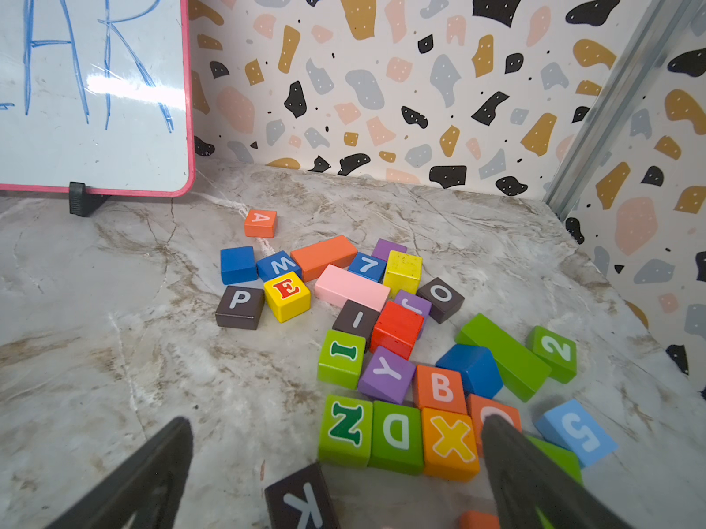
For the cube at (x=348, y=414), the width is 0.028m.
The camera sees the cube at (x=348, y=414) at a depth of 0.172m.
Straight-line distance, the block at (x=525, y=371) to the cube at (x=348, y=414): 0.130m.
